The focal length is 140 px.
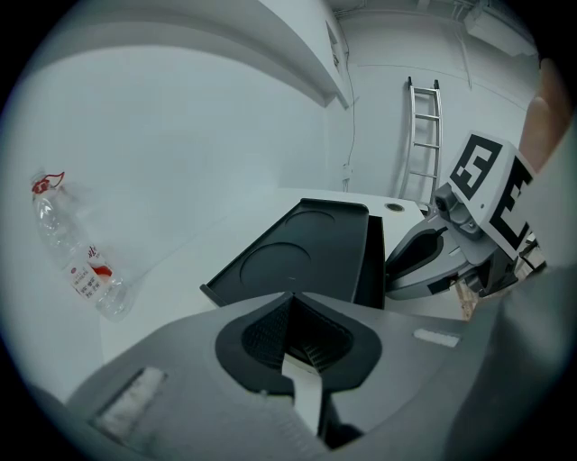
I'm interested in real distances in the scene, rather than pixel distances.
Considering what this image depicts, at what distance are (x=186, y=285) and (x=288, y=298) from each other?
230mm

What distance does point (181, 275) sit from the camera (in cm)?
22.9

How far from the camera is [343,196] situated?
0.480m

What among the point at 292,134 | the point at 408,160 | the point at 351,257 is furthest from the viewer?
the point at 408,160

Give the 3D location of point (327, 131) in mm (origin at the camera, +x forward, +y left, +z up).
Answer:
(1125, -365, 950)

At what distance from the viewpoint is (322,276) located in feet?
0.424

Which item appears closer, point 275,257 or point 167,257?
point 275,257

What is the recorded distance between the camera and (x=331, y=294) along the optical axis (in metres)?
0.115

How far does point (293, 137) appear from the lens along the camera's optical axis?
0.684m

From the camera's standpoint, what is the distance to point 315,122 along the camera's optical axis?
891mm

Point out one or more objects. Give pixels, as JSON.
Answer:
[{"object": "ladder", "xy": [425, 135]}]

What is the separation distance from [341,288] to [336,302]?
36mm

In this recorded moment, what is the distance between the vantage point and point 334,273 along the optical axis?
13.1 cm

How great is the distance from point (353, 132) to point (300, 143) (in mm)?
1192

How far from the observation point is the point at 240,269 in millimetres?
147

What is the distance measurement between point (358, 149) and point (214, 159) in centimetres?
179.4

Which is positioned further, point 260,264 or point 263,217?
point 263,217

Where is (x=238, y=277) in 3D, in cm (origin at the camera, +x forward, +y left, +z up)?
(13.7, 5.6, -5.3)
